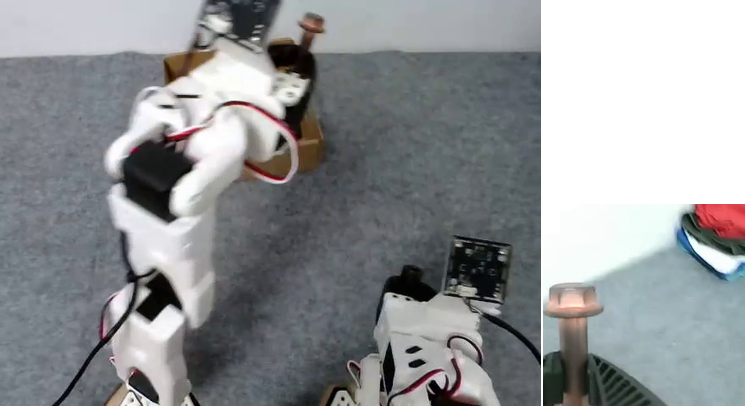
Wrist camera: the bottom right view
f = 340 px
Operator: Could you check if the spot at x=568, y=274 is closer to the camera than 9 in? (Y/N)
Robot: N.
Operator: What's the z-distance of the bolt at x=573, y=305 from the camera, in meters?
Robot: 0.113 m.
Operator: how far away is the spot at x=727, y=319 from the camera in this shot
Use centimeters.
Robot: 55.9 cm.
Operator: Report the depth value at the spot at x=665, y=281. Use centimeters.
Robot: 60.5 cm.
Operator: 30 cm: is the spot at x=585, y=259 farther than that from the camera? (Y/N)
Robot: Y.
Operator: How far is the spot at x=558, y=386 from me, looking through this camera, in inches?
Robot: 4.4 in.
